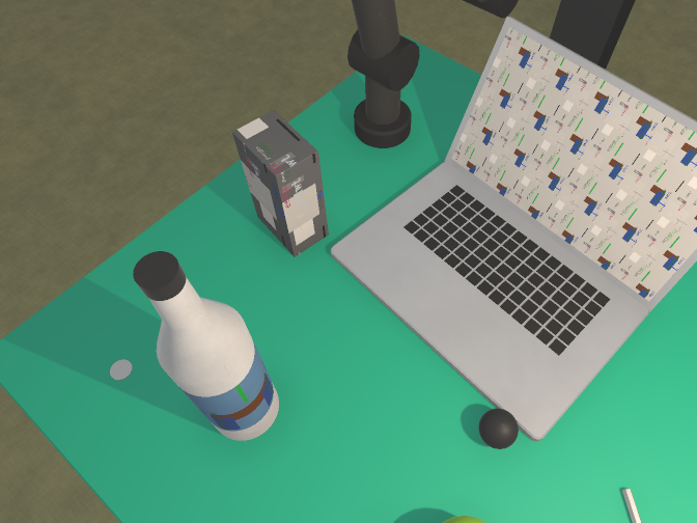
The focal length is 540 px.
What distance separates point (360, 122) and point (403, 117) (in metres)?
0.068

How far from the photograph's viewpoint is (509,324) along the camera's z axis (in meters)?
0.654

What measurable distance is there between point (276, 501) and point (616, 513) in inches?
14.08

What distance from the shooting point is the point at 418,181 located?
78.6cm

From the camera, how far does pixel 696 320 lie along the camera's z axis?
658 millimetres

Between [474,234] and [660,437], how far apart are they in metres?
0.330

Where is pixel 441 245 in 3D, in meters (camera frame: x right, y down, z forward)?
(0.127, -0.022, 0.721)

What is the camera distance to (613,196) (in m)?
0.641

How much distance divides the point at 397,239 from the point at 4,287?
123.8cm

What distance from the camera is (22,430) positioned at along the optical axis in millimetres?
1280

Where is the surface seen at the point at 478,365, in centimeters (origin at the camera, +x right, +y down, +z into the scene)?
(15.5, 12.3, 62.7)

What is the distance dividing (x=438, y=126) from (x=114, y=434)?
626 mm

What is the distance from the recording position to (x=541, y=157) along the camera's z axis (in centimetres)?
69.1

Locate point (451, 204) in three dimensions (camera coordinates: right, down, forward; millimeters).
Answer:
(148, -81, 757)

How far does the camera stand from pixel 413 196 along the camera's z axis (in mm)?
769

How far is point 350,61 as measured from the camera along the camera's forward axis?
2.458ft

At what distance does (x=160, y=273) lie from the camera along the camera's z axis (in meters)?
0.372
